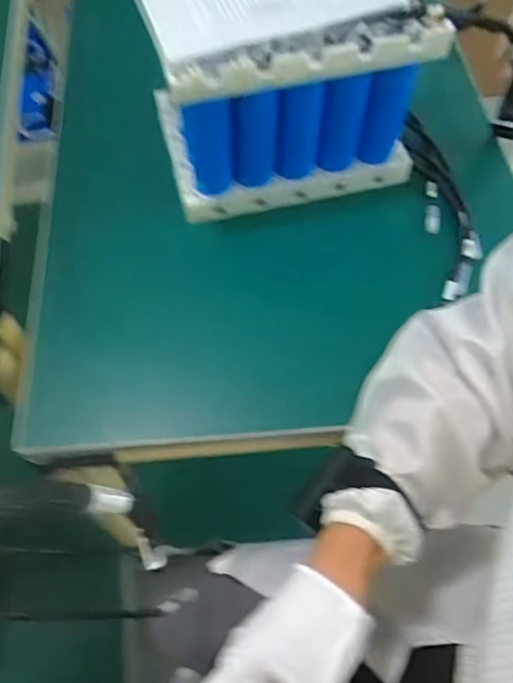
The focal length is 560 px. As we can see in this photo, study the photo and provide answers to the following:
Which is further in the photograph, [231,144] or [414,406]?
[231,144]

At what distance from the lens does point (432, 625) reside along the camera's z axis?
18.14 inches

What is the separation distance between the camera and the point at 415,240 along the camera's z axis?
56.6cm

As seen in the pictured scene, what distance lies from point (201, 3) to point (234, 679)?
19.88 inches

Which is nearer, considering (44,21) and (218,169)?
(218,169)

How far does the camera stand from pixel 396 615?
478 mm

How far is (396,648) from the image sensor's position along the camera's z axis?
1.521 ft

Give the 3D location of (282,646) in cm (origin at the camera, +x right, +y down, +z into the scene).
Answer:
(1.5, 18.0, 33.1)

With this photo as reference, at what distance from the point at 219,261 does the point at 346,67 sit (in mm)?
208

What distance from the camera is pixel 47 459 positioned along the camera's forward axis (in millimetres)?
462

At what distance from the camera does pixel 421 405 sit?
393mm

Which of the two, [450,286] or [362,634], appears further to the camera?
[450,286]

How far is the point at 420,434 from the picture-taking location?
0.386 meters

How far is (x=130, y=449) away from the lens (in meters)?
0.462

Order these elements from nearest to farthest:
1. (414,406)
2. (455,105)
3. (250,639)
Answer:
1. (250,639)
2. (414,406)
3. (455,105)

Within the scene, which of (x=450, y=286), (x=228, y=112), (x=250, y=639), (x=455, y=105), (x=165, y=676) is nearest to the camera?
(x=250, y=639)

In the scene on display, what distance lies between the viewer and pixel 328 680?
12.85 inches

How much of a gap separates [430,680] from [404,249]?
0.373 meters

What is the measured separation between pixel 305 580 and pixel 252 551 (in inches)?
11.25

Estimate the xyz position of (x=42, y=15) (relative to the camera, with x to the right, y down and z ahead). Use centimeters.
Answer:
(-32.3, -49.0, 84.2)

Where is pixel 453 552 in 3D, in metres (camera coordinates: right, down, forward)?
(0.170, 0.183, 0.492)

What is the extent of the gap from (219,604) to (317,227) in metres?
0.409

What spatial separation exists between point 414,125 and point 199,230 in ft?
0.855
